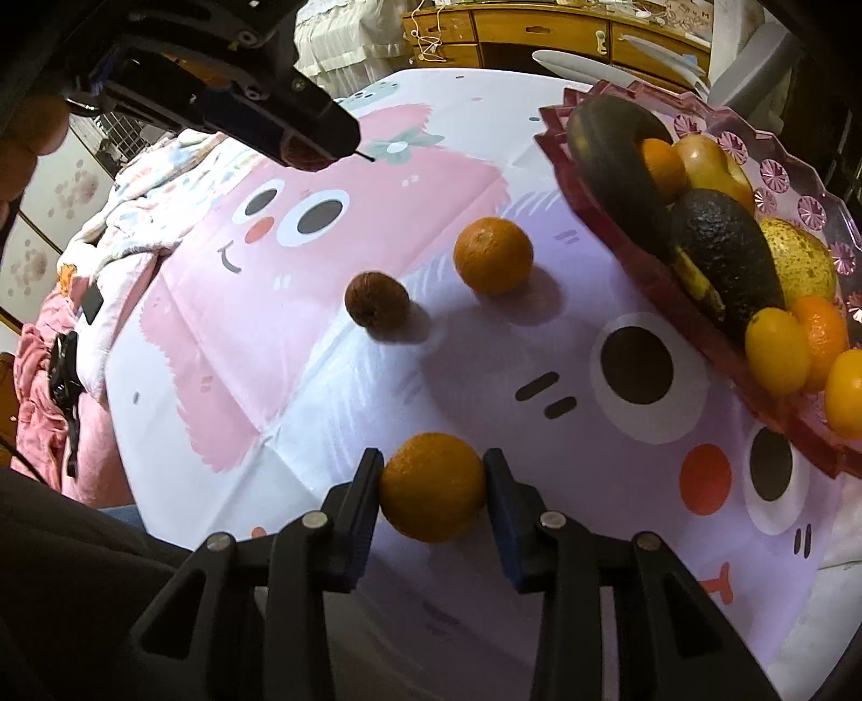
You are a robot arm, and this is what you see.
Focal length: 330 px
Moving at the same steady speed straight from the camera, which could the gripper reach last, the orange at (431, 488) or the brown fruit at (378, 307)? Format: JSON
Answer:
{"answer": "the brown fruit"}
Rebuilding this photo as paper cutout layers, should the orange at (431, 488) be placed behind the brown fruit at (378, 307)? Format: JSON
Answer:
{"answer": "no"}
